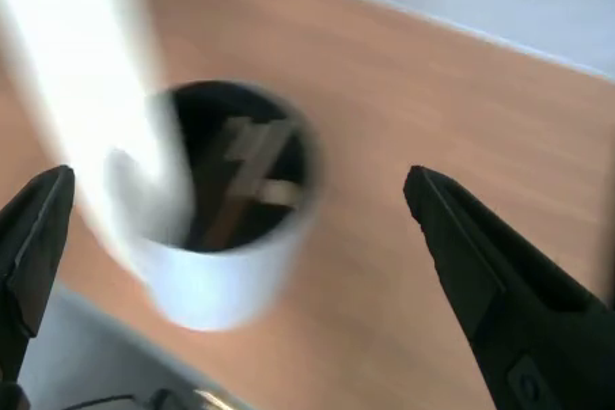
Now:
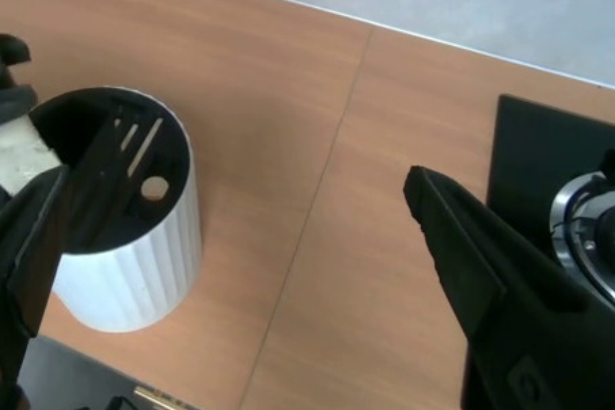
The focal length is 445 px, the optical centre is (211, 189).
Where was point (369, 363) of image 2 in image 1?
[464, 400]
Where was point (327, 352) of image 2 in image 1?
[418, 382]
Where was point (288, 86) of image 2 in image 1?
[387, 96]
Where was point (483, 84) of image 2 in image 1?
[606, 113]
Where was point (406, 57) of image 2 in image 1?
[522, 76]
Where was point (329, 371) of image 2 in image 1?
[419, 402]
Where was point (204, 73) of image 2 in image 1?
[298, 76]
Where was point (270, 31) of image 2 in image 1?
[373, 38]
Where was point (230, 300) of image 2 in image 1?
[315, 313]
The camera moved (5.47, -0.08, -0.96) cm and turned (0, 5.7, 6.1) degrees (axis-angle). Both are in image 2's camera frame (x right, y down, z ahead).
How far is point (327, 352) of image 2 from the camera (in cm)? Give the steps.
Same point in image 1: (418, 382)
Lens distortion: small
Without the rotation = (418, 382) rotated by (0, -5.7, -6.1) degrees = (385, 354)
Parallax in x = 385 − 327 = 58 px
Pixels from centre = 385 − 211 = 174 px
Depth = (focal length × move right − pixels from centre × move ahead) ÷ parallax = (445 × 5.47 − 174 × (-0.96)) ÷ 58 = (2434.15 − (-167.04)) ÷ 58 = 2601.19 ÷ 58 = 44.8 cm
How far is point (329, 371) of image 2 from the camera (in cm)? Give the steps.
Same point in image 1: (419, 402)
Lens distortion: small
Without the rotation = (419, 402) rotated by (0, -5.7, -6.1) degrees = (388, 373)
Parallax in x = 388 − 329 = 59 px
Pixels from centre = 388 − 211 = 177 px
Depth = (focal length × move right − pixels from centre × move ahead) ÷ parallax = (445 × 5.47 − 177 × (-0.96)) ÷ 59 = (2434.15 − (-169.92)) ÷ 59 = 2604.07 ÷ 59 = 44.1 cm
